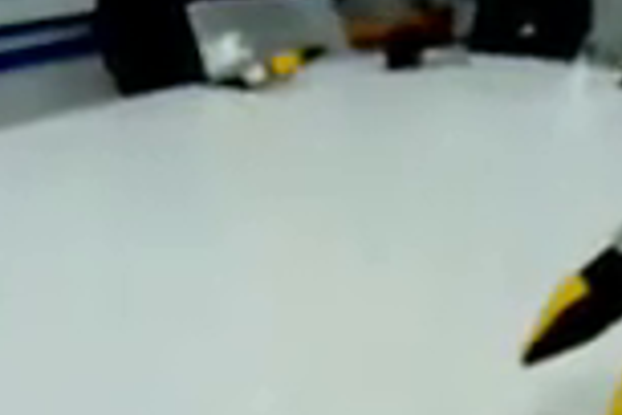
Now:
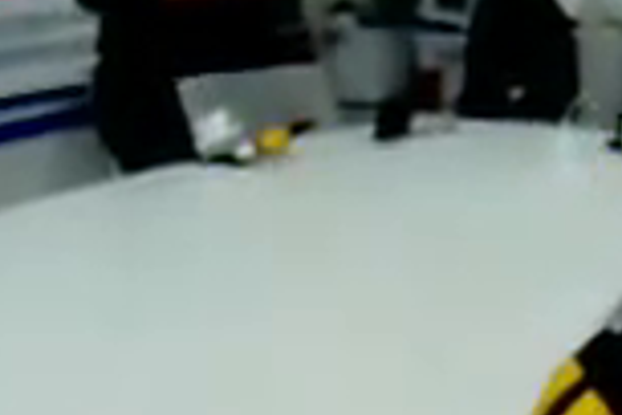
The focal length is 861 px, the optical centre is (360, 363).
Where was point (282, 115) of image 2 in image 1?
[292, 42]
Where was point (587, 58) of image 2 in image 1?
[599, 1]
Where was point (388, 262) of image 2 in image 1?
[400, 181]
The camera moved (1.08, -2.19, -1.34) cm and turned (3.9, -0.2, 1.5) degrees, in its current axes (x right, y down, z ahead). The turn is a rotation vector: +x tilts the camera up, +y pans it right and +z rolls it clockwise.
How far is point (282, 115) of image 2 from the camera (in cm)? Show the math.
In image 1: (292, 42)
Lens distortion: too large to triangulate
Estimated depth: about 170.6 cm
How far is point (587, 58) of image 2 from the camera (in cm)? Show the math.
In image 1: (599, 1)
Lens distortion: too large to triangulate
Estimated depth: about 219.1 cm
